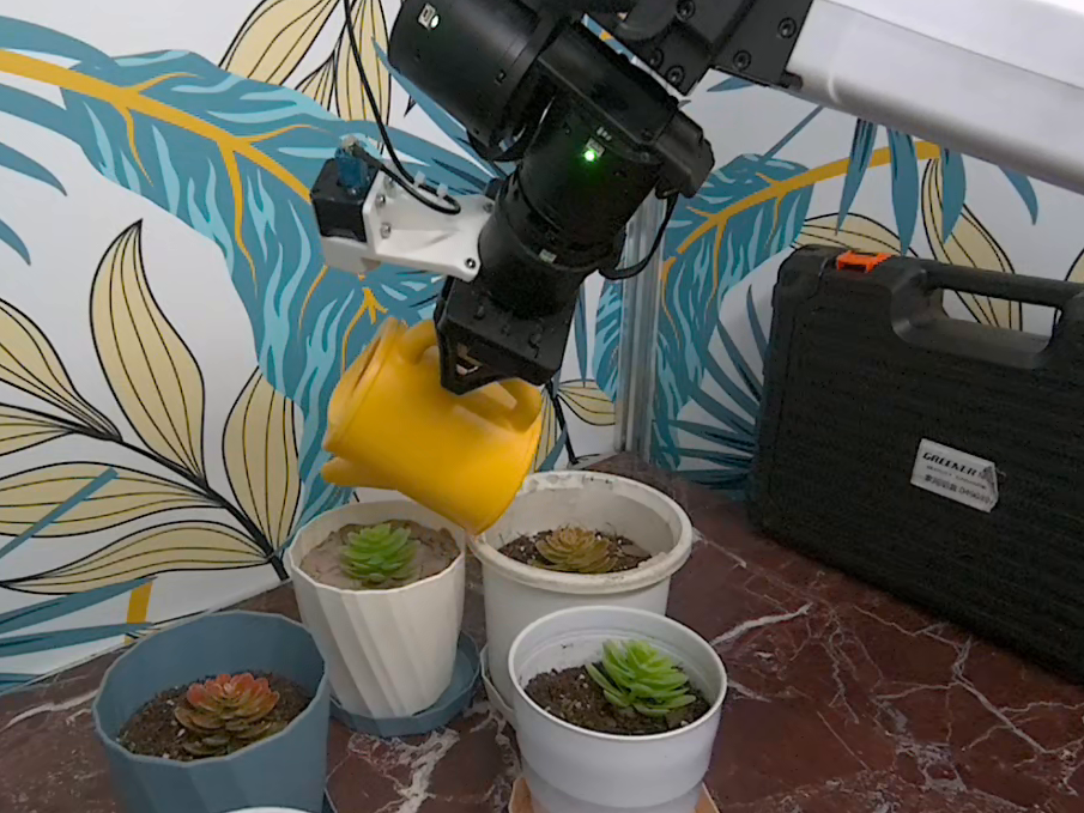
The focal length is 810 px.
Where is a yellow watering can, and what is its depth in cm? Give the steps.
Pixel: (440, 446)
Edge pixels: (337, 387), (535, 457)
Size in pixels = √((535 − 337)² + (457 − 387)²) = 210 px
True size ≈ 13.2 cm
Distance from the camera = focal length × true size ÷ size in pixels = 810 × 13.2 ÷ 210 = 50.9 cm
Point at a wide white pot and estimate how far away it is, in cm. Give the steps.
Pixel: (383, 630)
Edge pixels: (300, 608), (462, 608)
Size in pixels = 462 − 300 = 162 px
True size ≈ 11.9 cm
Distance from the camera = focal length × true size ÷ size in pixels = 810 × 11.9 ÷ 162 = 59.5 cm
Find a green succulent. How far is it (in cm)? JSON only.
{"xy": [640, 680], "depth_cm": 49.2}
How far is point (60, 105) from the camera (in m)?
0.61
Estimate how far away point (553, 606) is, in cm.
55.4
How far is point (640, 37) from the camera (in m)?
0.31
